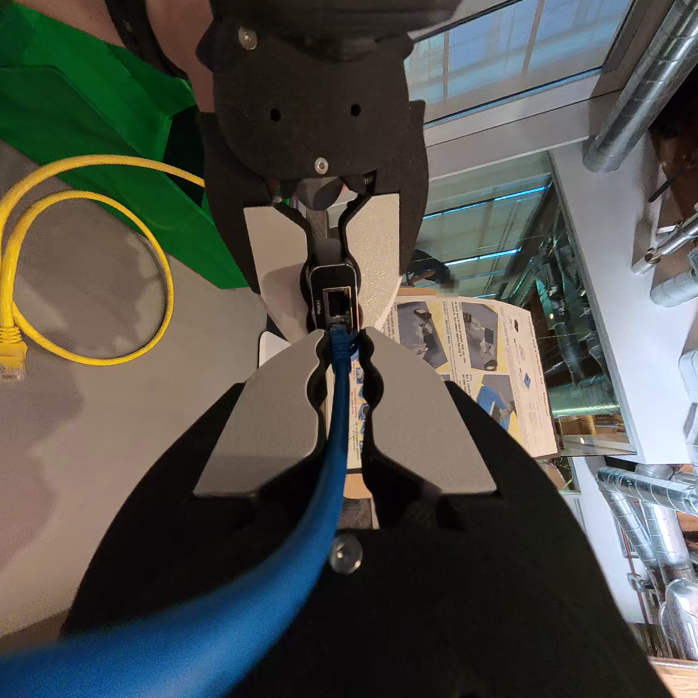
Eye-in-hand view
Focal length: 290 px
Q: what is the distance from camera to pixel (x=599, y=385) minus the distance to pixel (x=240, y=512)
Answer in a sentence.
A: Depth difference is 129.1 in.
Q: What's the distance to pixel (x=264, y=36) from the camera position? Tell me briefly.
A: Approximately 3.8 in.
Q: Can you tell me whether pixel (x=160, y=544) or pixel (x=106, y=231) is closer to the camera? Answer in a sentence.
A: That's pixel (x=160, y=544).
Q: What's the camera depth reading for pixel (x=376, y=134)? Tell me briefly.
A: About 4.6 in.
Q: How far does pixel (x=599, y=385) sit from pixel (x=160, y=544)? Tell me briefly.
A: Looks like 172.9 in.
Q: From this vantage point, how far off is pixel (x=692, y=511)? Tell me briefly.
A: Maybe 78.1 in.
